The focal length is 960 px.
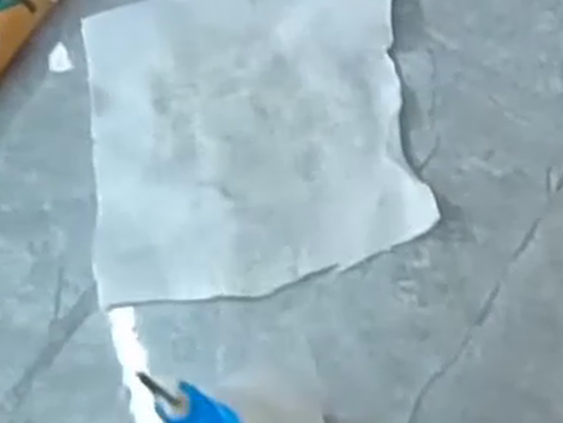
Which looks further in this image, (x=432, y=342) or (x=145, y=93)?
(x=145, y=93)

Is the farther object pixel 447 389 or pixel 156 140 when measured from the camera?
pixel 156 140

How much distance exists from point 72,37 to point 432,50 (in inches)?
3.02

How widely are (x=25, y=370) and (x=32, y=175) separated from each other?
0.039 metres

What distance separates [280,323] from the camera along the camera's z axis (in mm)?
179

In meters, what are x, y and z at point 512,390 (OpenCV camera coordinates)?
(0.040, 0.031, 0.170)

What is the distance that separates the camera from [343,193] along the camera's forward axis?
18.5 centimetres

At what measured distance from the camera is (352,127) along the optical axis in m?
0.189

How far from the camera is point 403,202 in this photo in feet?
0.593

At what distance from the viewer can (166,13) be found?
0.204 meters

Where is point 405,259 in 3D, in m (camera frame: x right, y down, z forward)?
(0.023, 0.009, 0.181)

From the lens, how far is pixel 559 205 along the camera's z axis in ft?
0.595

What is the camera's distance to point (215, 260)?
0.181 metres

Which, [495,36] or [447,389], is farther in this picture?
[495,36]

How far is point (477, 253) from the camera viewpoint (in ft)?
0.589

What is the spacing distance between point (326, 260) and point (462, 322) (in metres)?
0.027

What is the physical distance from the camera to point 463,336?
174 mm

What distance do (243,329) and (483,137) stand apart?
0.060 m

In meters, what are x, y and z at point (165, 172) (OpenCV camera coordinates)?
(-0.023, -0.008, 0.190)
